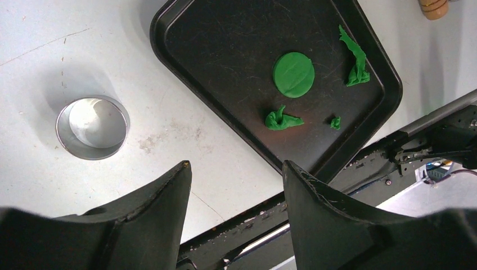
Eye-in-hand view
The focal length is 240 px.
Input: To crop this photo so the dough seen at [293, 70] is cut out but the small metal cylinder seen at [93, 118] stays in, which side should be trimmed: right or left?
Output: right
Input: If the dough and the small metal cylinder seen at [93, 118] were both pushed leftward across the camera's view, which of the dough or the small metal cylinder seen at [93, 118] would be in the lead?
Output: the small metal cylinder
